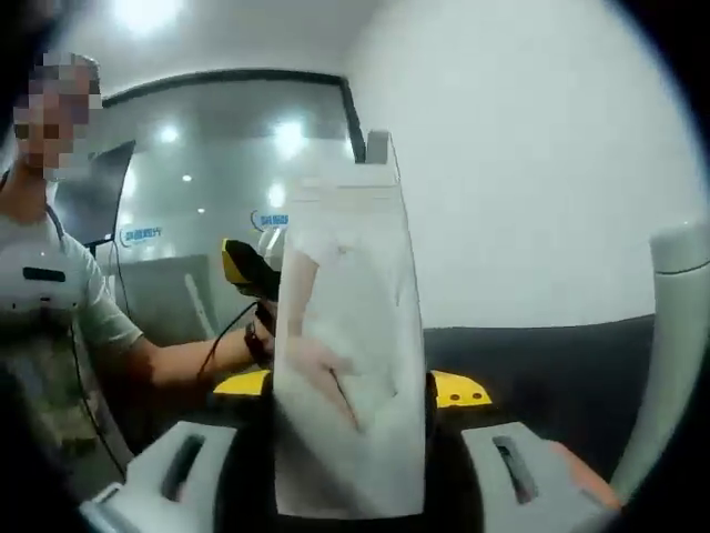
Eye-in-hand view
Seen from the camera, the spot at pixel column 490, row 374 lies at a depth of 299 mm.
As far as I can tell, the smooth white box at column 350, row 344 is 89 mm from the camera.
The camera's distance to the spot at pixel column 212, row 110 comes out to 876 mm.
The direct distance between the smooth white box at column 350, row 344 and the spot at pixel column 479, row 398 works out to 58 mm.
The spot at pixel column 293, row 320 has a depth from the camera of 95 mm.
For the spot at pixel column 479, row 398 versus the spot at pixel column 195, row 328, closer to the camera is the spot at pixel column 479, row 398.
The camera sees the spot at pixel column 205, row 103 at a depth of 863 mm.
